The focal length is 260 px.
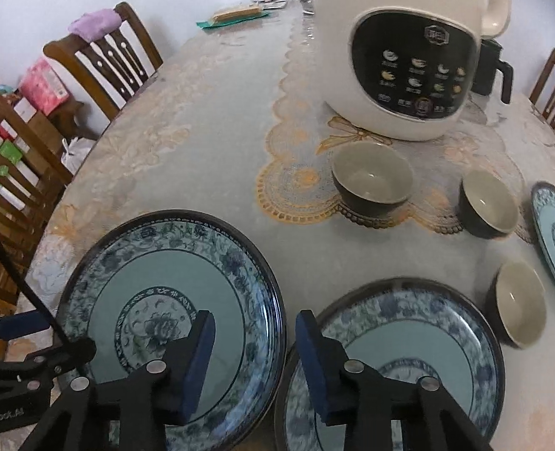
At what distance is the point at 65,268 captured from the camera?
0.608 feet

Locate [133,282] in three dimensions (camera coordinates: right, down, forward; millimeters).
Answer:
(-103, 40, 165)

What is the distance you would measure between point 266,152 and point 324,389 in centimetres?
20.1

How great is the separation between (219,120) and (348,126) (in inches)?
5.42

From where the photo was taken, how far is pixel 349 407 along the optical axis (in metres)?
0.061

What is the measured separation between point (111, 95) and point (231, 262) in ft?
2.669

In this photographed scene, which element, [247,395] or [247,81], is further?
[247,81]

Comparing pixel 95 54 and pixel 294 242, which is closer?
pixel 294 242

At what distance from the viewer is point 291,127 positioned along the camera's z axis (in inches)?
9.78

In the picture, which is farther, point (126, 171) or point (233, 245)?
point (126, 171)

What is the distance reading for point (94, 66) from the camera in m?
0.547

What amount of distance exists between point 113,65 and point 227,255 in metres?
0.875

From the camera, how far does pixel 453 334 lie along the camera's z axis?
125mm

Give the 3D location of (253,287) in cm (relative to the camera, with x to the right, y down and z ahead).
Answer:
(-1.4, 3.7, 15.0)

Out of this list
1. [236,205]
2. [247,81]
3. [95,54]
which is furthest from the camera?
[95,54]

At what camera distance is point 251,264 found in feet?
0.501

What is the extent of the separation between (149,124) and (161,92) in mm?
96

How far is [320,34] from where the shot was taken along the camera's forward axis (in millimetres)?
188

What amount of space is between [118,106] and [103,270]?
75.9cm

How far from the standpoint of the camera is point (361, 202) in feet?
0.521

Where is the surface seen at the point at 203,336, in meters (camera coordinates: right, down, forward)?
(-0.029, 0.043, 0.092)

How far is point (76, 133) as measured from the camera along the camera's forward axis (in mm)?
1159

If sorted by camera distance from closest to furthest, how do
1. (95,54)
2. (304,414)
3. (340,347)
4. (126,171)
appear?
(340,347) < (304,414) < (126,171) < (95,54)
